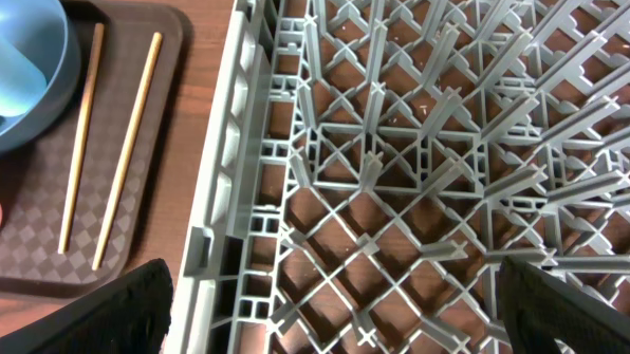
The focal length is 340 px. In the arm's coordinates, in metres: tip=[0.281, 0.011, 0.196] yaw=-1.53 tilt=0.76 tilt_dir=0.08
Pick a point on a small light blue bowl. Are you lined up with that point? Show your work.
Small light blue bowl: pixel (30, 21)
Where the gripper would land if lowered vertically: (335, 283)
Error right in the picture ≈ -0.318 m
Error up in the picture ≈ 0.254 m
Picture right, in the arm's axes = (cos(yaw), sin(yaw)) = (cos(-1.53), sin(-1.53)) = (0.041, -0.999)
Picture up, in the arm's axes = (-sin(yaw), cos(yaw)) = (0.999, 0.041)
Move = error right * picture right + error up * picture up = -0.318 * (0.041, -0.999) + 0.254 * (0.999, 0.041) = (0.241, 0.328) m
Target = tip + move = (0.281, 0.011) + (0.241, 0.328) = (0.522, 0.339) m
Length of the move = sqrt(0.241^2 + 0.328^2) = 0.407 m
Lined up (within 0.02 m)? 0.407 >= 0.02, so no
